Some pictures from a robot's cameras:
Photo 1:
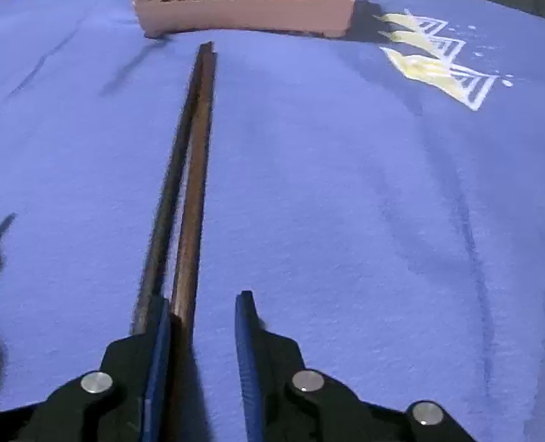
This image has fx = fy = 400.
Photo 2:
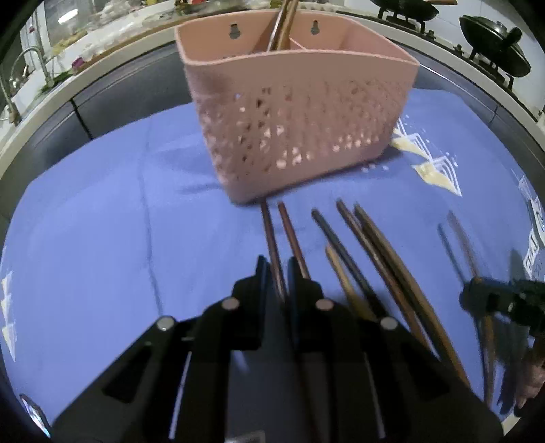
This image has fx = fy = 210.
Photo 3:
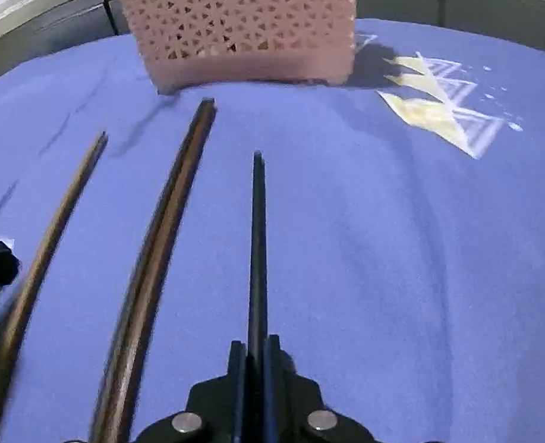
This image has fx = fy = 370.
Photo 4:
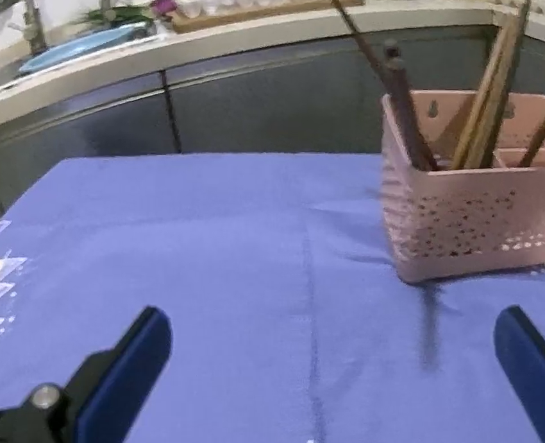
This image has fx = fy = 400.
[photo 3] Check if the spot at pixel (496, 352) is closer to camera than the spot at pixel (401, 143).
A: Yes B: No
A
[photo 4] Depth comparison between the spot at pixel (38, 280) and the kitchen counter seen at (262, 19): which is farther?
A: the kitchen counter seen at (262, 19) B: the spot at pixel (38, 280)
A
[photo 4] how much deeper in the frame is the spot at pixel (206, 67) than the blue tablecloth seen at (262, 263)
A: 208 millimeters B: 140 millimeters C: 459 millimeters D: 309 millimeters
D
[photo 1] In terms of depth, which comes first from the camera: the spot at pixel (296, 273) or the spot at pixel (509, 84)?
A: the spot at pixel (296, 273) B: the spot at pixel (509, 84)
A
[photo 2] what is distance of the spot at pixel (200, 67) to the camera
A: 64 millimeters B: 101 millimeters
A
